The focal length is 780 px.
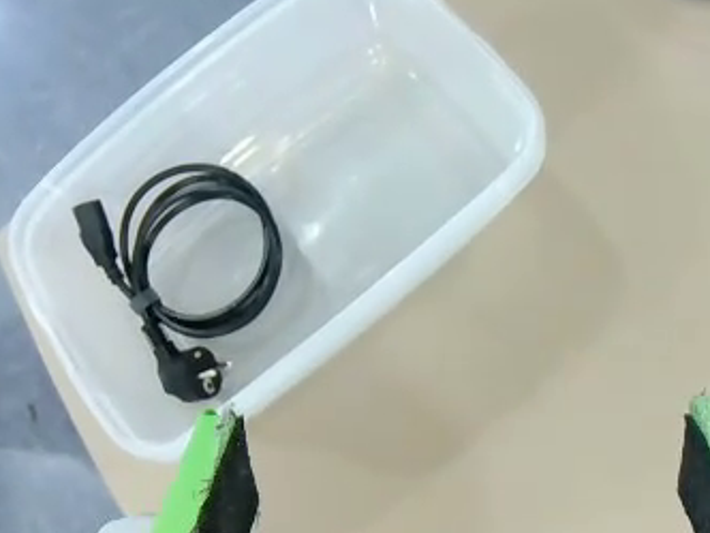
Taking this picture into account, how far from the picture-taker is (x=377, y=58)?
0.58 m

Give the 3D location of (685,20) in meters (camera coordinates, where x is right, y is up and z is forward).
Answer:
(0.261, 0.197, 0.559)

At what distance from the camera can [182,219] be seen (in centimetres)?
59.5

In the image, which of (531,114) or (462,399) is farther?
(462,399)

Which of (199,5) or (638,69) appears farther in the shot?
(199,5)

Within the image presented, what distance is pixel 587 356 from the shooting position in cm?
51.9

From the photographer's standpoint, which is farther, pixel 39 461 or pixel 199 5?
pixel 199 5

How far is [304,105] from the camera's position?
0.59 meters

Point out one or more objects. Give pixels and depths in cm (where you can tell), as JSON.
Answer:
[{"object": "clear plastic tub", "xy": [505, 112]}, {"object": "tan table", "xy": [706, 251], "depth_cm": 51.7}]

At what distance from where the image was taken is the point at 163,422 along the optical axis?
0.51 metres

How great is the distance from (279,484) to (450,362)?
0.497 feet

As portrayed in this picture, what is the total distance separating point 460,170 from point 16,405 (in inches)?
54.71

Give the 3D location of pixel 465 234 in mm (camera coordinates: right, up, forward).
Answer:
(66, 19, 461)

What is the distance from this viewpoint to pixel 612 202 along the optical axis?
540 millimetres

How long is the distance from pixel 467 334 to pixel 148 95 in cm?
27.5

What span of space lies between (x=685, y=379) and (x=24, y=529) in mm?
1489

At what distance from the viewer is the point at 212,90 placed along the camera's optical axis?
53.5 cm

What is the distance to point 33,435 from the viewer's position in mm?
1576
